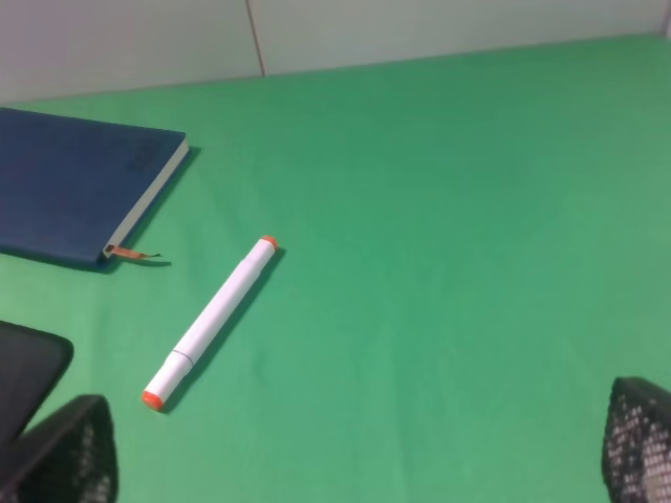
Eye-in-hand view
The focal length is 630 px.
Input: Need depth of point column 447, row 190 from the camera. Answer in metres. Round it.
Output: 0.52 metres.
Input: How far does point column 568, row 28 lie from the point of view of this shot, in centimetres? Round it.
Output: 64 centimetres.
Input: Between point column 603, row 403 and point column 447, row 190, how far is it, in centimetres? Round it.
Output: 21 centimetres.
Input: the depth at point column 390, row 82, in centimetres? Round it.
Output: 64 centimetres.
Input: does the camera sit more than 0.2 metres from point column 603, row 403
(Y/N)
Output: Y.
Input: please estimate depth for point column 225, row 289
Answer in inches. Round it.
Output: 18 inches.
